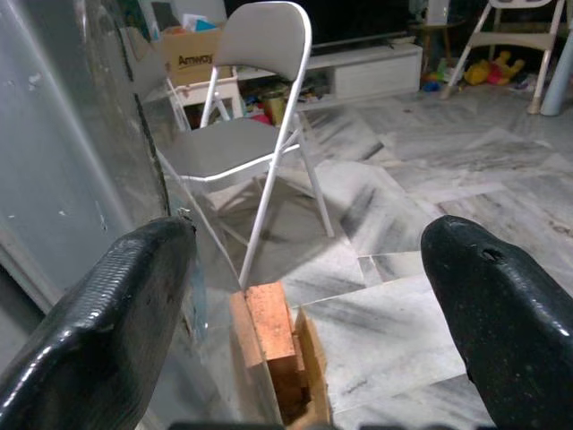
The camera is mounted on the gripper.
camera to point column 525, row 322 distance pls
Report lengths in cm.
6.3 centimetres or so.

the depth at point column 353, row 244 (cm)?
Close to 121.5 centimetres.

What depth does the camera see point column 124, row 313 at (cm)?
Around 6.1 centimetres.

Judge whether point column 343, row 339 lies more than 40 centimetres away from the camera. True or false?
True.

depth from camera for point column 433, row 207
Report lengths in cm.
It's about 133.7 centimetres away.

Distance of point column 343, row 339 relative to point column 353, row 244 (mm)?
I'd say 372 millimetres.

